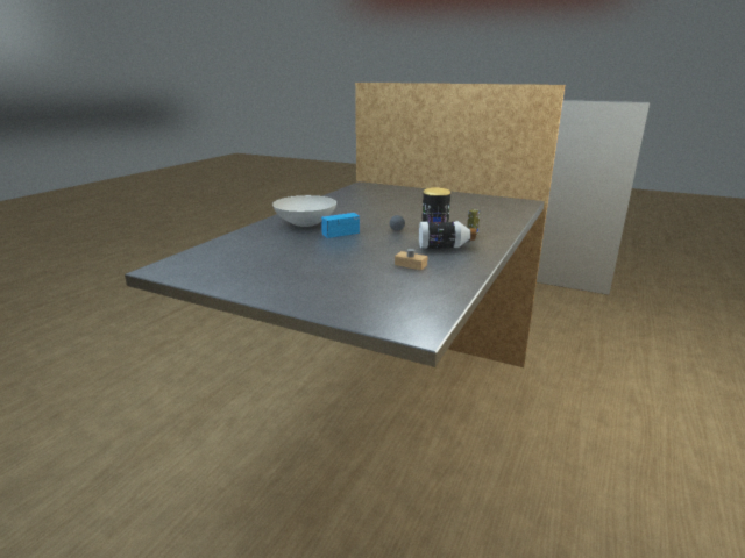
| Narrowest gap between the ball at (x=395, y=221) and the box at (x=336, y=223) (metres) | 0.084 |
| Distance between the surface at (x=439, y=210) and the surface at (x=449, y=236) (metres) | 0.144 |
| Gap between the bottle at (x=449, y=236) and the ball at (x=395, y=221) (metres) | 0.097 |
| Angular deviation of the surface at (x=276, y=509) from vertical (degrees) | 90 |
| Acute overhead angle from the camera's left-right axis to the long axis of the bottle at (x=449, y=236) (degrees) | 2 |
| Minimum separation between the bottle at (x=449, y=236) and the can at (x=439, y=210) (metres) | 0.078 |
